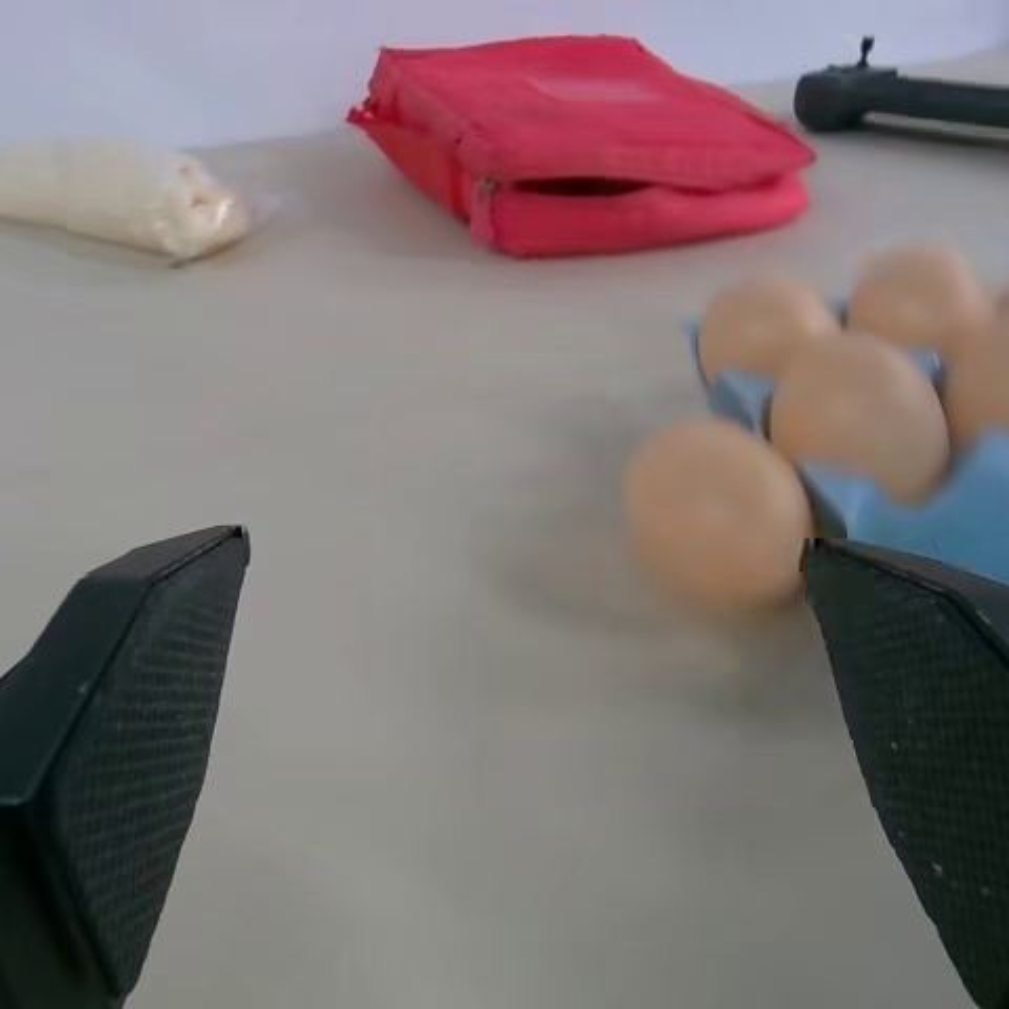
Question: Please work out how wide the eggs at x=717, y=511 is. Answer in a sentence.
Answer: For the eggs at x=717, y=511, the width is 0.04 metres.

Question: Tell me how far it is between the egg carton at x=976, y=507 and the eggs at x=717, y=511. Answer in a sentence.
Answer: The distance separating the egg carton at x=976, y=507 and the eggs at x=717, y=511 is roughly 0.06 metres.

